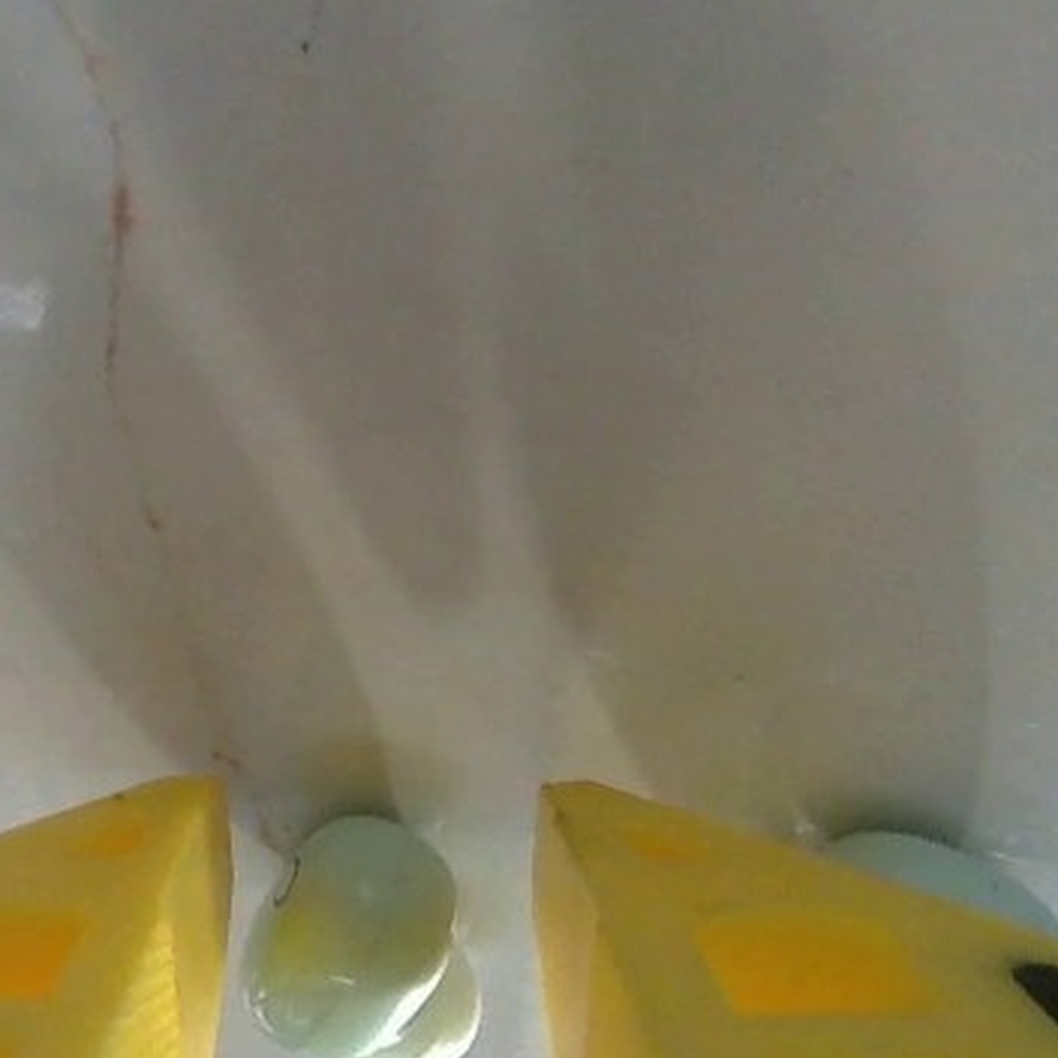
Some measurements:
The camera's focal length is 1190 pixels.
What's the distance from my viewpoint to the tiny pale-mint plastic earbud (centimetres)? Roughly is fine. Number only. 9
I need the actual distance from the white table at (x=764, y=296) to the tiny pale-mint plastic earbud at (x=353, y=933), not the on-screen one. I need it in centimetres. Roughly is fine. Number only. 5
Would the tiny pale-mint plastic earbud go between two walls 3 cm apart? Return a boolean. true
